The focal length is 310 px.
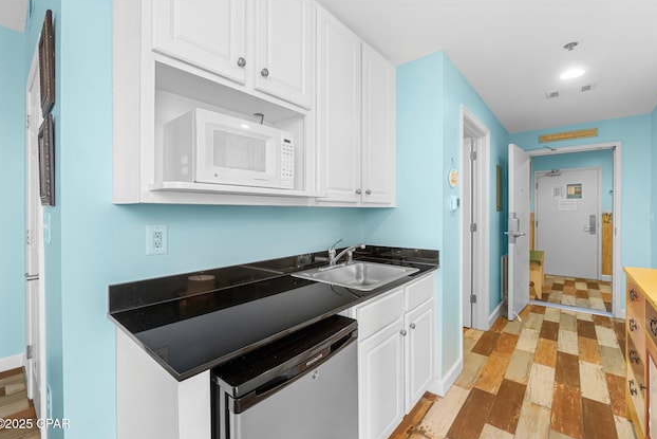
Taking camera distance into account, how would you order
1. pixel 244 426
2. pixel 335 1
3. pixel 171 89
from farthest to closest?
pixel 335 1, pixel 171 89, pixel 244 426

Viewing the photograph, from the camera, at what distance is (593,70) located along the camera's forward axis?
8.12ft

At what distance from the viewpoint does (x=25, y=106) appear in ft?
7.25

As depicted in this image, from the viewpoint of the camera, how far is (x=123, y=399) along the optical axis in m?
1.19

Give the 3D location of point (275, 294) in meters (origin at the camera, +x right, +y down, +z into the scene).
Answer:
(-0.26, 0.36, 1.49)

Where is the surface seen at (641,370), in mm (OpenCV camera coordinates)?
(1627, 784, 1573)

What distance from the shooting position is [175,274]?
1.42 m

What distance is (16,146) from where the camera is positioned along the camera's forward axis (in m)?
2.32

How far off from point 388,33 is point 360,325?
1.81 m

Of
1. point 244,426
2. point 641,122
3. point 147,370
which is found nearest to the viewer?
point 244,426

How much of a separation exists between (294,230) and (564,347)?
9.17 ft

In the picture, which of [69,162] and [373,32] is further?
[373,32]

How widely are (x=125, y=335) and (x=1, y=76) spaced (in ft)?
8.15

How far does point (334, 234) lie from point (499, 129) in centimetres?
281

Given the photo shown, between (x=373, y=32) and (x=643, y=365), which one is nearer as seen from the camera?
(x=643, y=365)

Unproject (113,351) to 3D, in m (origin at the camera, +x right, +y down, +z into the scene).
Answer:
(-0.85, 0.52, 1.22)

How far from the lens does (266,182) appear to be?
1361 millimetres

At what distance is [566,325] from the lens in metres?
3.36

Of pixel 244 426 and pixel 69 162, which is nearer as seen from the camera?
pixel 244 426

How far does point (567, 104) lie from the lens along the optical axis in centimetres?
322

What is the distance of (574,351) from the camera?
275 centimetres

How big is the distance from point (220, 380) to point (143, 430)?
448mm

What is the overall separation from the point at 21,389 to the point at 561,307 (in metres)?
5.43
